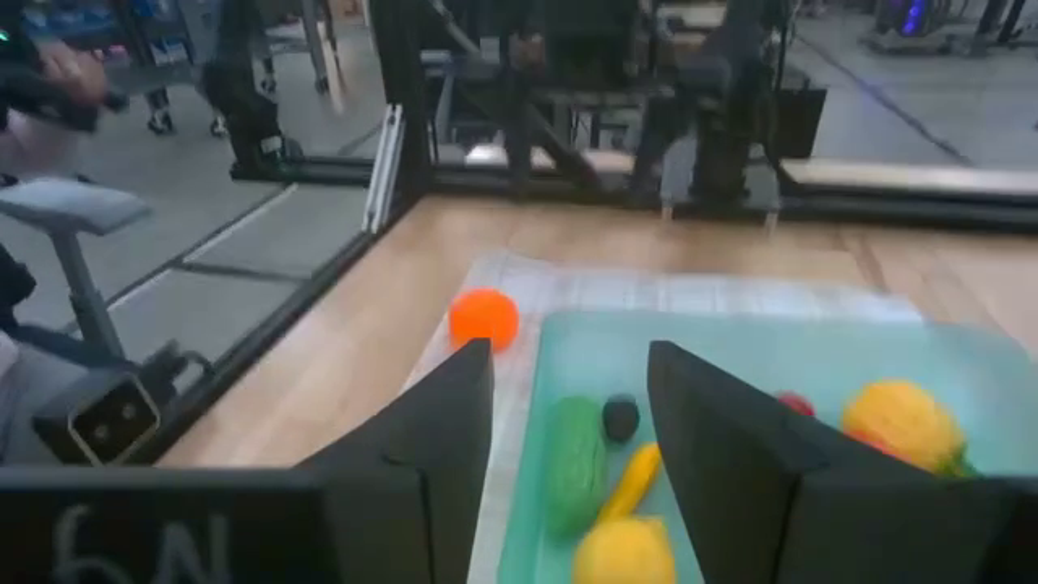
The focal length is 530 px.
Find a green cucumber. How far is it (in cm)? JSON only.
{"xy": [574, 477], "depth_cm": 26.6}
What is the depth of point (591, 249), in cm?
53.2
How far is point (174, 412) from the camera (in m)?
0.347
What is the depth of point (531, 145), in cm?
38.0
